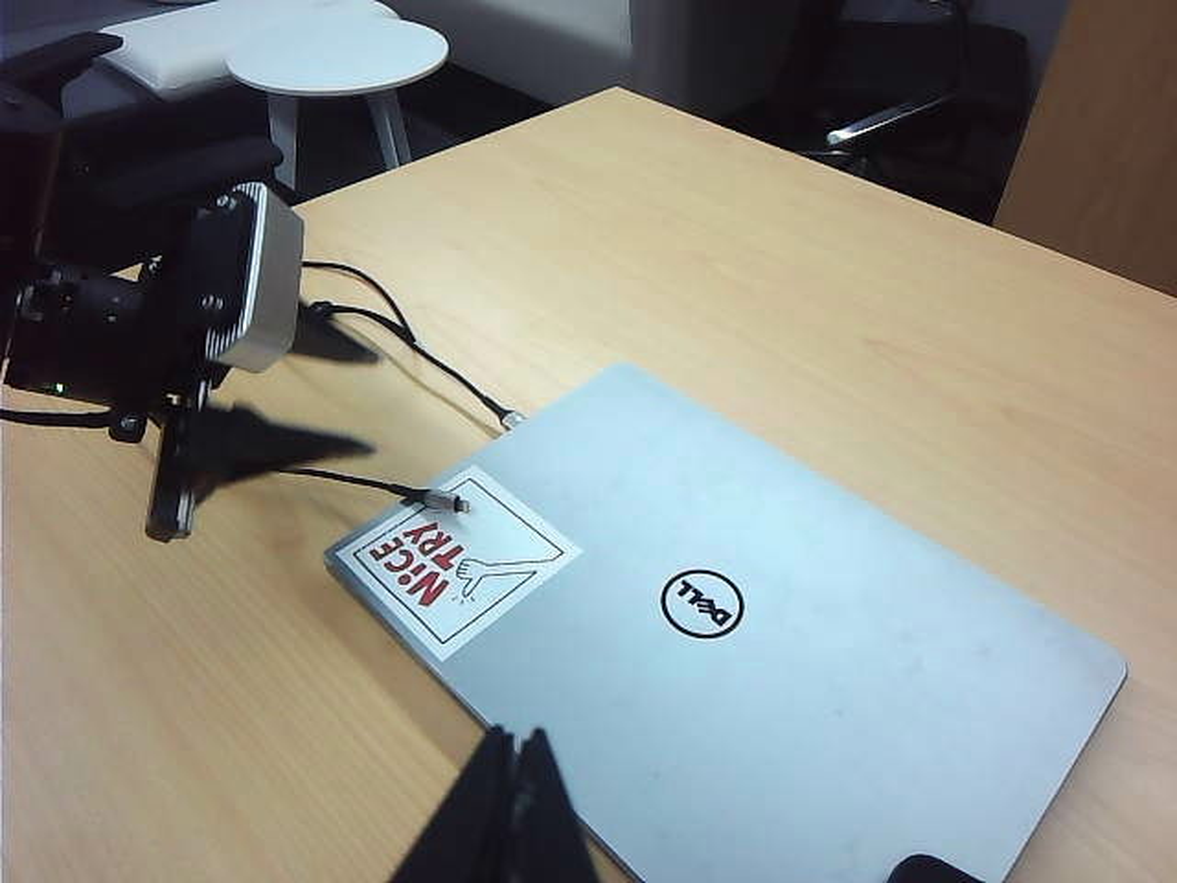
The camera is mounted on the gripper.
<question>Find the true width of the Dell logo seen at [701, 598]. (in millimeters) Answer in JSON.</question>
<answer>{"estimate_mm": 39}</answer>
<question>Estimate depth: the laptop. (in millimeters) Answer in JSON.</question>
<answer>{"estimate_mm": 374}</answer>
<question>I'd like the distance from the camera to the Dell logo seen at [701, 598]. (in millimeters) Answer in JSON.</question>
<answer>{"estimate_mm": 409}</answer>
